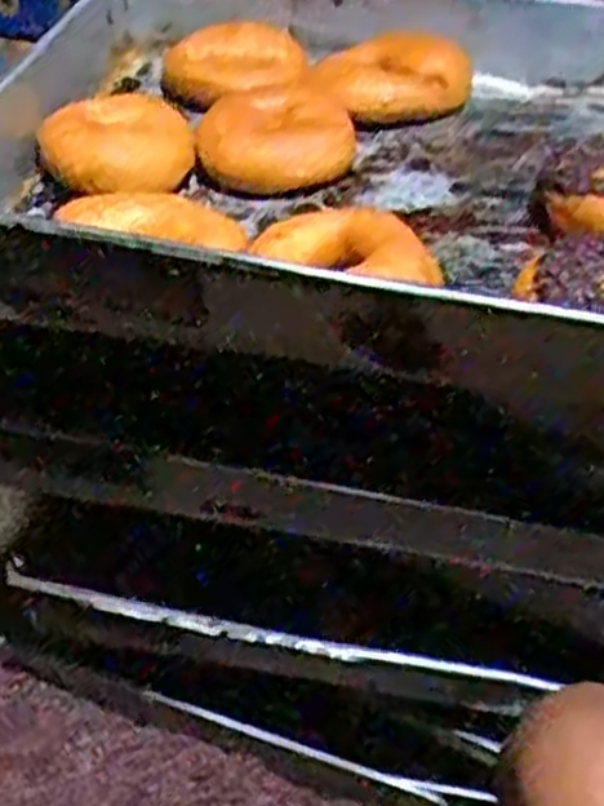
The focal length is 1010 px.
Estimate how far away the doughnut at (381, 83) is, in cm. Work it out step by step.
Opposite edges: (315, 86), (472, 67)
True size ≈ 10.7 cm
Size in pixels = √((472 − 315)² + (86 − 67)²) = 158 px
Distance from the camera = focal length × true size ÷ size in pixels = 1010 × 10.7 ÷ 158 = 68.4 cm
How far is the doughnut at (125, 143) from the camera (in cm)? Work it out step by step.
Opposite edges: (37, 146), (193, 143)
True size ≈ 9.4 cm
Size in pixels = √((193 − 37)² + (146 − 143)²) = 156 px
Distance from the camera = focal length × true size ÷ size in pixels = 1010 × 9.4 ÷ 156 = 60.9 cm
